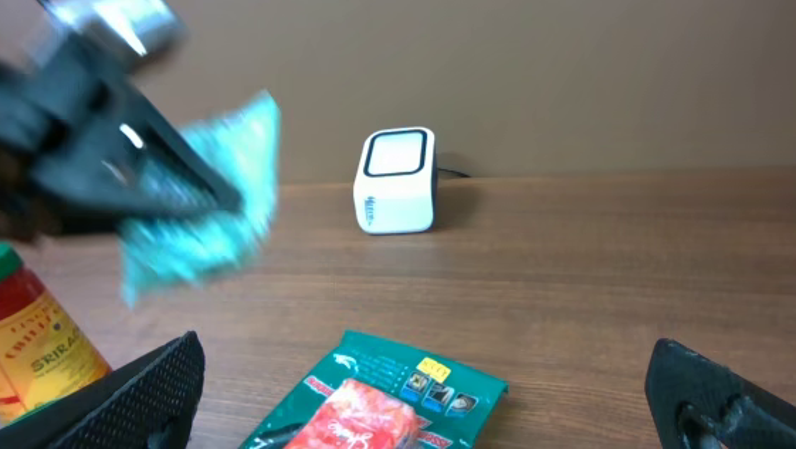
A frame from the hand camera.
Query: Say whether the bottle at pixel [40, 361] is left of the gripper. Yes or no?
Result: Yes.
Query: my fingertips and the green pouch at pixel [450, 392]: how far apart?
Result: 21.9 cm.
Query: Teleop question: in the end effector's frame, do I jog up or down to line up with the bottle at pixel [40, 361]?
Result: Down.
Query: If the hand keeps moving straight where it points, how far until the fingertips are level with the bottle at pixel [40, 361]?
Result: 13.0 cm.
